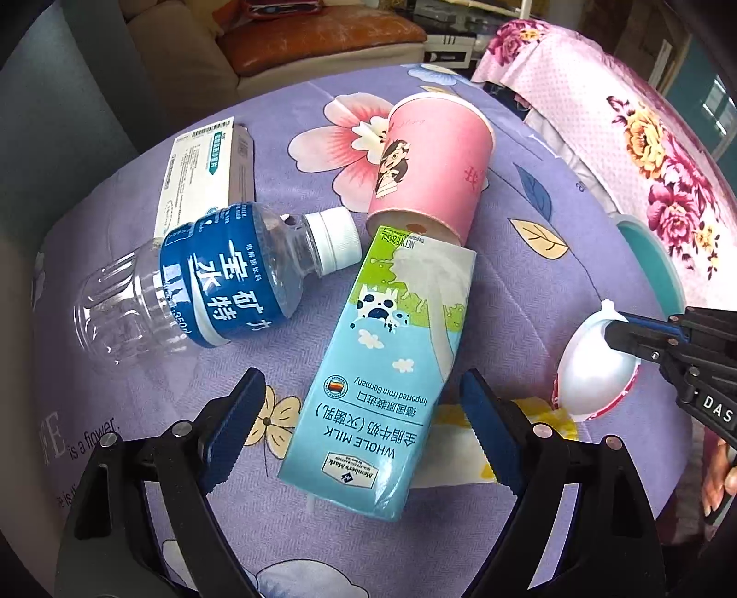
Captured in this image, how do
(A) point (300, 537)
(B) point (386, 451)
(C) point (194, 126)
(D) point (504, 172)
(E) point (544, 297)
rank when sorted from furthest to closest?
1. (C) point (194, 126)
2. (D) point (504, 172)
3. (E) point (544, 297)
4. (A) point (300, 537)
5. (B) point (386, 451)

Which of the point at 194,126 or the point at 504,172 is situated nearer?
the point at 504,172

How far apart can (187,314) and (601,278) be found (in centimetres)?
26.7

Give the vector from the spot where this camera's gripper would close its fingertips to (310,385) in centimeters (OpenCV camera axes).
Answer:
(-2.6, 1.0, 1.1)

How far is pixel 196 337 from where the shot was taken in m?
0.106

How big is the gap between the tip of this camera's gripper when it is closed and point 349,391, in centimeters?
3.3

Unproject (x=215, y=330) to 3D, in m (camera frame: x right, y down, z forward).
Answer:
(-0.060, 0.013, 0.106)

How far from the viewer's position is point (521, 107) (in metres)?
0.463

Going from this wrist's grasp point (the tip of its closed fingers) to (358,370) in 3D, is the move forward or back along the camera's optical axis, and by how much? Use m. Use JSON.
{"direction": "back", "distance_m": 0.029}

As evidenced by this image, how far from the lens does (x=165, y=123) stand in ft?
1.615

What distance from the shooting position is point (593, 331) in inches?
4.79

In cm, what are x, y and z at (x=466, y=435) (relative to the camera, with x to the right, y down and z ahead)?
(5.1, 6.5, 11.7)

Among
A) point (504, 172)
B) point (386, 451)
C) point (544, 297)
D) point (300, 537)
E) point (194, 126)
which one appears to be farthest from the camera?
point (194, 126)

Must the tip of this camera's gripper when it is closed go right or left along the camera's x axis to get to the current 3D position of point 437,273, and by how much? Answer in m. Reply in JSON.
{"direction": "right", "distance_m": 0.033}

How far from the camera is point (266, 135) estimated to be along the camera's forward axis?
211mm

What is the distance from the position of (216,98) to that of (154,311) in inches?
30.87

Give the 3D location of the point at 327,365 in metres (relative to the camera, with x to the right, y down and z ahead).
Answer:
(-0.012, 0.024, 0.102)

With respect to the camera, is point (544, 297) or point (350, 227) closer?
point (350, 227)

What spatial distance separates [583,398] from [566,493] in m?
0.069

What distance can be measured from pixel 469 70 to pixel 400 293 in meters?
1.544

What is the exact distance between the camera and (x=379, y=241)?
125 mm

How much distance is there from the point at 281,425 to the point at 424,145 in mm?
162

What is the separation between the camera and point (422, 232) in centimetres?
13.4

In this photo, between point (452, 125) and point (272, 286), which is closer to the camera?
point (272, 286)

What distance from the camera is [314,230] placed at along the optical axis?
0.400 ft

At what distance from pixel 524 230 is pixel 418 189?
4.09 inches

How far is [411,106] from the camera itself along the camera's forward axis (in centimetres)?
13.7
